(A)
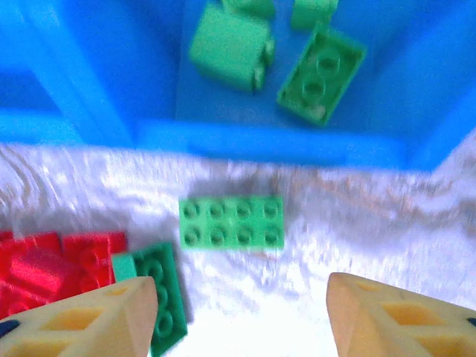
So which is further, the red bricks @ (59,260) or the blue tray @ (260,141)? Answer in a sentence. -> Between the red bricks @ (59,260) and the blue tray @ (260,141), the greater distance from the camera belongs to the red bricks.
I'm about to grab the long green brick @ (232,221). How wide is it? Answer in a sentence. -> Side to side, the width of the long green brick @ (232,221) is about 3.2 cm.
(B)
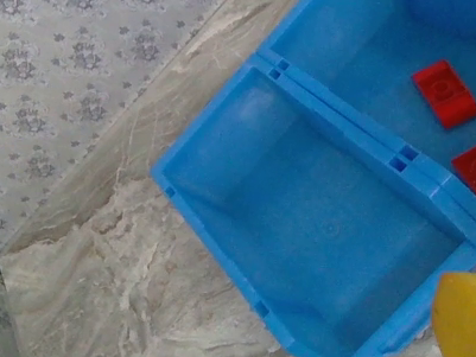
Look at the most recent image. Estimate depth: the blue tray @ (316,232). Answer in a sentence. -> Relative to the camera, the blue tray @ (316,232) sits at a depth of 44.8 cm.
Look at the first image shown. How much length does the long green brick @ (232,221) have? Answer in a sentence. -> The span of the long green brick @ (232,221) along its longest direction is 6.3 cm.
